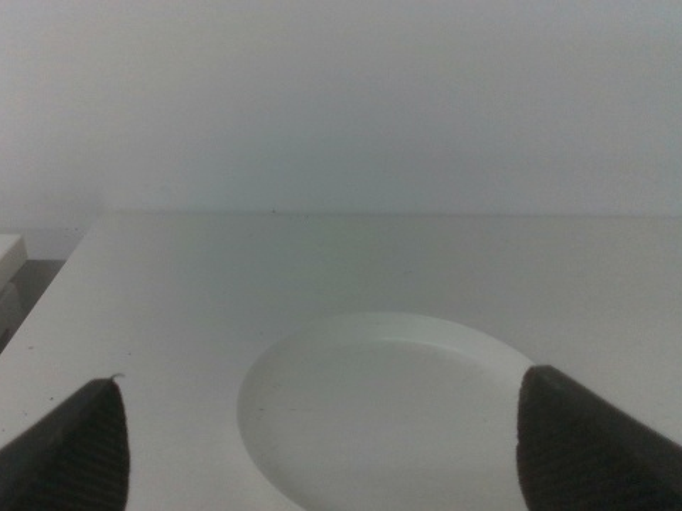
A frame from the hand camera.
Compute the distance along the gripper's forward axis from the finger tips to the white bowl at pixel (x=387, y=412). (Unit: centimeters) About 21.7 cm along the axis.
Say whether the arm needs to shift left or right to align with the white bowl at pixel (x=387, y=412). I'd say right.
